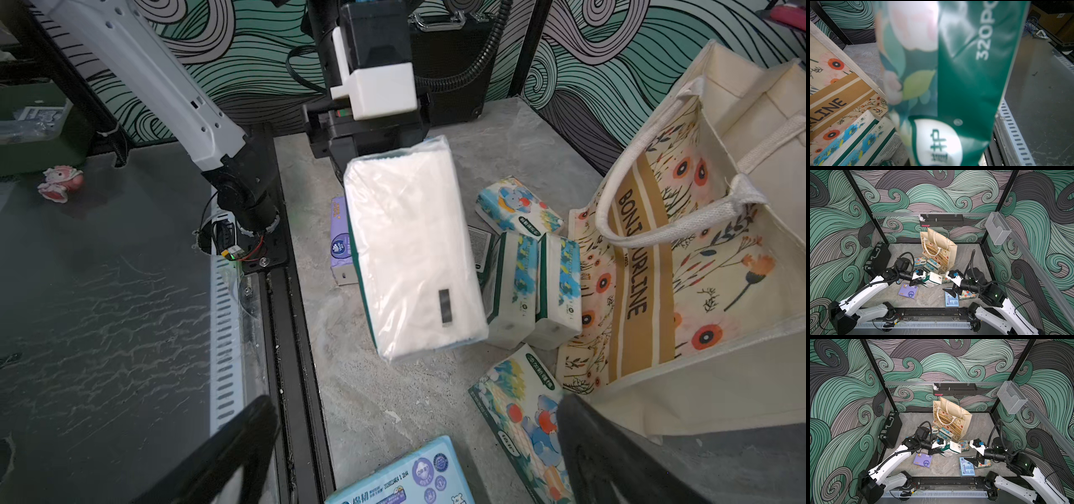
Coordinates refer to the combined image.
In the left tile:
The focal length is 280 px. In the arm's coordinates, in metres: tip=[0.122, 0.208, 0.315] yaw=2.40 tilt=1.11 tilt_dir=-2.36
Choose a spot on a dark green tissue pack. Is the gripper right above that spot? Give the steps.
Dark green tissue pack: at (415, 262)
Where the gripper would land: (388, 458)
Gap right in the image ≈ 0.000 m
Gap up in the image ≈ 0.059 m
Image right, in the arm's axes = (cos(yaw), sin(yaw)) = (cos(2.40), sin(2.40)) = (-0.737, 0.675)
Image up, in the arm's axes = (-sin(yaw), cos(yaw)) = (-0.675, -0.737)
Move = gap right × image right + gap up × image up = 0.000 × (-0.737, 0.675) + 0.059 × (-0.675, -0.737) = (-0.040, -0.043) m
Target = tip + move = (0.122, 0.208) + (-0.040, -0.043) = (0.082, 0.165) m
Distance to move = √((-0.040)² + (-0.043)²) = 0.059 m
Lined up (within 0.02 m)? 0.059 ≥ 0.02, so no
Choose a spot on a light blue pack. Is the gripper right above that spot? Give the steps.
Light blue pack: at (405, 479)
Where the gripper would land: (388, 458)
Gap right in the image ≈ 0.017 m
Gap up in the image ≈ -0.018 m
Image right, in the arm's axes = (cos(yaw), sin(yaw)) = (cos(2.40), sin(2.40)) = (-0.737, 0.675)
Image up, in the arm's axes = (-sin(yaw), cos(yaw)) = (-0.675, -0.737)
Move = gap right × image right + gap up × image up = 0.017 × (-0.737, 0.675) + (-0.018) × (-0.675, -0.737) = (0.000, 0.025) m
Target = tip + move = (0.122, 0.208) + (0.000, 0.025) = (0.122, 0.233) m
Distance to move = √(0.000² + 0.025²) = 0.025 m
Lined up (within 0.02 m)? 0.025 ≥ 0.02, so no
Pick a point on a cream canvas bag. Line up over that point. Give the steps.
Cream canvas bag: at (697, 262)
Where the gripper would land: (388, 458)
Gap right in the image ≈ 0.289 m
Gap up in the image ≈ 0.144 m
Image right, in the arm's axes = (cos(yaw), sin(yaw)) = (cos(2.40), sin(2.40)) = (-0.737, 0.675)
Image up, in the arm's axes = (-sin(yaw), cos(yaw)) = (-0.675, -0.737)
Move = gap right × image right + gap up × image up = 0.289 × (-0.737, 0.675) + 0.144 × (-0.675, -0.737) = (-0.310, 0.089) m
Target = tip + move = (0.122, 0.208) + (-0.310, 0.089) = (-0.188, 0.297) m
Distance to move = √((-0.310)² + 0.089²) = 0.323 m
Lined up before the move (within 0.02 m)? 0.323 ≥ 0.02, so no
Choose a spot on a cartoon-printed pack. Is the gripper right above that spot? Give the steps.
Cartoon-printed pack: at (524, 415)
Where the gripper would land: (388, 458)
Gap right in the image ≈ 0.153 m
Gap up in the image ≈ 0.039 m
Image right, in the arm's axes = (cos(yaw), sin(yaw)) = (cos(2.40), sin(2.40)) = (-0.737, 0.675)
Image up, in the arm's axes = (-sin(yaw), cos(yaw)) = (-0.675, -0.737)
Move = gap right × image right + gap up × image up = 0.153 × (-0.737, 0.675) + 0.039 × (-0.675, -0.737) = (-0.139, 0.075) m
Target = tip + move = (0.122, 0.208) + (-0.139, 0.075) = (-0.017, 0.283) m
Distance to move = √((-0.139)² + 0.075²) = 0.158 m
Lined up (within 0.02 m)? 0.158 ≥ 0.02, so no
